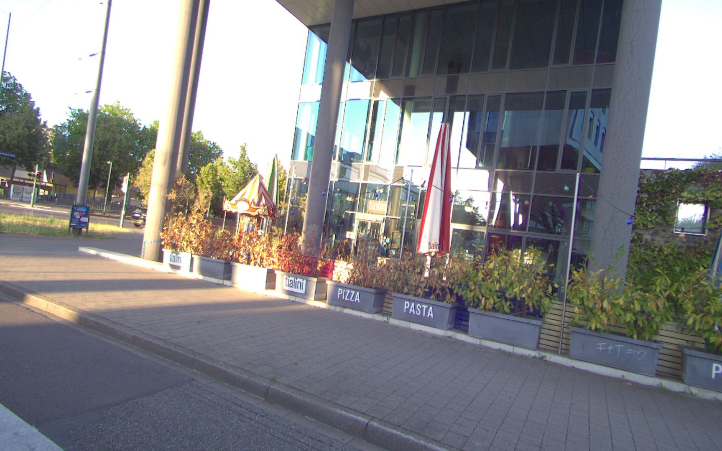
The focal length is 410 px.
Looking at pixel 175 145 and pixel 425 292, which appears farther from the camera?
pixel 175 145

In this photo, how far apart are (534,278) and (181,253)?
815 centimetres

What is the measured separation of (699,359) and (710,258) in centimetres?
1402

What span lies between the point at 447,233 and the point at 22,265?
9.42 meters

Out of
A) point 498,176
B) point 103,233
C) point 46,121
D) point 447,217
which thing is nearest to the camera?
point 447,217

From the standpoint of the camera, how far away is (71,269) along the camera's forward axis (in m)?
8.44

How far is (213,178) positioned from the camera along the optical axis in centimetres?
4534

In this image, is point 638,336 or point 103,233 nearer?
point 638,336

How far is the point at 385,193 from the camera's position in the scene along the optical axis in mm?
19267

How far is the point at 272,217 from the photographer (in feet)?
38.1

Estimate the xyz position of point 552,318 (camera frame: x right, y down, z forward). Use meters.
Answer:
(2.87, 1.34, 6.20)

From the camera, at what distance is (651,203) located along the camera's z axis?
1676 centimetres

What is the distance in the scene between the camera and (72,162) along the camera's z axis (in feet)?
182

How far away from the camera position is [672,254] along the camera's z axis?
16.3m

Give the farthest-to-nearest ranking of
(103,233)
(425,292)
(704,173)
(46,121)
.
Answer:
(46,121)
(103,233)
(704,173)
(425,292)

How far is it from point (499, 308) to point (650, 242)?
46.7 ft

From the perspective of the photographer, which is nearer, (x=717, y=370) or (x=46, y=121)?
(x=717, y=370)

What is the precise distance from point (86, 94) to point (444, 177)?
1569 cm

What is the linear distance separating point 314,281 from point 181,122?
6.95 meters

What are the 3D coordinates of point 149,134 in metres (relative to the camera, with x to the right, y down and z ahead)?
(-36.24, -15.04, 70.58)

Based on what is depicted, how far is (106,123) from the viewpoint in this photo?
2287 inches

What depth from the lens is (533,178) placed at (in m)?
14.2

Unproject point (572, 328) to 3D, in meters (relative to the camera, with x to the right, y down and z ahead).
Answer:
(2.87, 1.35, 5.63)
